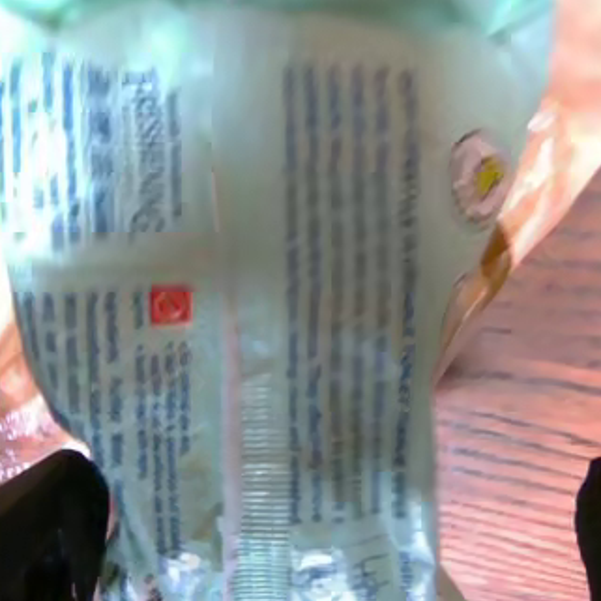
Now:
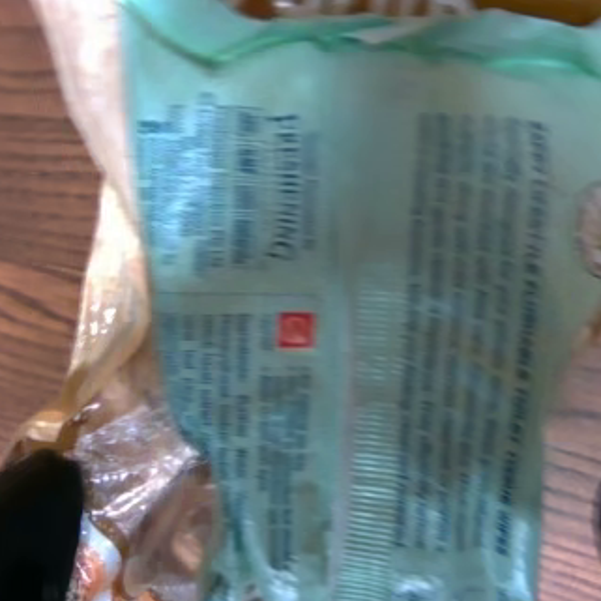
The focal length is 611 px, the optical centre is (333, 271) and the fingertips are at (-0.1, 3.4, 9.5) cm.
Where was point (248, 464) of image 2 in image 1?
[127, 450]
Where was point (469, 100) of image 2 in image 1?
[334, 51]
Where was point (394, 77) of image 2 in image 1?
[253, 30]
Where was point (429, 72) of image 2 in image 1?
[290, 22]
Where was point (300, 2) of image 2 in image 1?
out of view
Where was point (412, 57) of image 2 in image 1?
[271, 7]
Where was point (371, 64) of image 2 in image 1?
[228, 17]
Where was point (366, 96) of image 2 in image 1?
[224, 51]
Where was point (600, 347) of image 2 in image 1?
[506, 307]
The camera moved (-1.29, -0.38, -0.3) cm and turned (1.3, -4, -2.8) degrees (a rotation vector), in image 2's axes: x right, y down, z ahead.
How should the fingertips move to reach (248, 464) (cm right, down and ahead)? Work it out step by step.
Match in image 1: (127, 450)
Lens distortion: small
Corrected for the turn = (127, 450) rotated by (-1.3, 4, 2.8) degrees = (164, 452)
Disparity in x = 164 − 248 = -84 px
Pixels from centre = 164 − 333 = -169 px
Depth = (focal length × move right − pixels from centre × move ahead) ÷ disparity = (611 × (-1.29) − (-169) × (-0.3)) ÷ (-84) = (-788.19 − 50.7) ÷ (-84) = -838.89 ÷ (-84) = 10.0 cm
Right of the camera = (x − centre x) × depth ÷ focal length = (248 − 333) × 10.0 ÷ 611 = -1.4 cm
Down from the camera = (y − centre y) × depth ÷ focal length = (464 − 271) × 10.0 ÷ 611 = 3.2 cm
From the fingertips = (right, down, depth) − fingertips = (-1.4, 3.2, 10.0) − (-0.1, 3.4, 9.5) = (-1.3, -0.2, 0.5) cm
Between the fingers? maybe
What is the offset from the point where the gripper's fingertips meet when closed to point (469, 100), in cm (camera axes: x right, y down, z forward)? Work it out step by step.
Match in image 1: (334, 51)
Lens distortion: small
Corrected for the turn = (334, 51) rotated by (-1.3, 4, 2.8) degrees = (387, 67)
Disparity in x = 387 − 469 = -82 px
Pixels from centre = 387 − 333 = 54 px
Depth = (focal length × move right − pixels from centre × move ahead) ÷ disparity = (611 × (-1.29) − 54 × (-0.3)) ÷ (-82) = (-788.19 − (-16.2)) ÷ (-82) = -771.99 ÷ (-82) = 9.4 cm
Right of the camera = (x − centre x) × depth ÷ focal length = (469 − 333) × 9.4 ÷ 611 = 2.1 cm
Down from the camera = (y − centre y) × depth ÷ focal length = (100 − 271) × 9.4 ÷ 611 = -2.6 cm
From the fingertips = (right, down, depth) − fingertips = (2.1, -2.6, 9.4) − (-0.1, 3.4, 9.5) = (2.2, -6.0, -0.1) cm
Between the fingers? no
